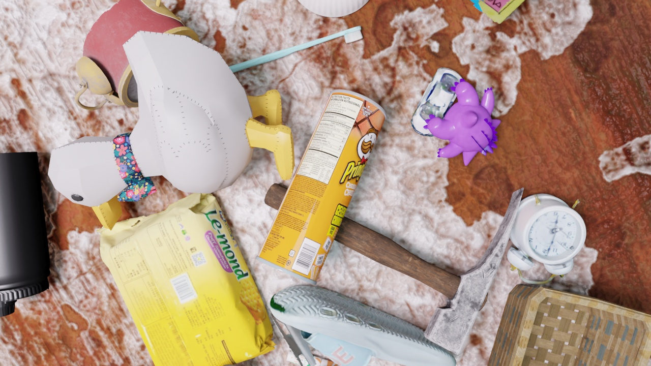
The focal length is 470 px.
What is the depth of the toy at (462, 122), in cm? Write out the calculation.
Opposite edges: (464, 80), (464, 165)
True span parallel to the image plane ≈ 10.4 cm
Span in pixels = 165 − 80 = 85 px
Distance from the camera = focal length × true span / span in pixels = 470 × 10.4 / 85 = 57.5 cm
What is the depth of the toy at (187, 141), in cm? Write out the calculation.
Opposite edges: (50, 154), (294, 154)
True span parallel to the image plane ≈ 27.1 cm
Span in pixels = 294 − 50 = 244 px
Distance from the camera = focal length × true span / span in pixels = 470 × 27.1 / 244 = 52.2 cm
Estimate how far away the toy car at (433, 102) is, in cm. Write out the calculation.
Opposite edges: (453, 70), (418, 133)
True span parallel to the image plane ≈ 9.1 cm
Span in pixels = √((453 − 418)² + (133 − 70)²) = 72 px
Distance from the camera = focal length × true span / span in pixels = 470 × 9.1 / 72 = 59.4 cm
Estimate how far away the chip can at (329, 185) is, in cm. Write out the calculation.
Opposite edges: (362, 94), (284, 272)
True span parallel to the image plane ≈ 22.6 cm
Span in pixels = √((362 − 284)² + (272 − 94)²) = 194 px
Distance from the camera = focal length × true span / span in pixels = 470 × 22.6 / 194 = 54.8 cm
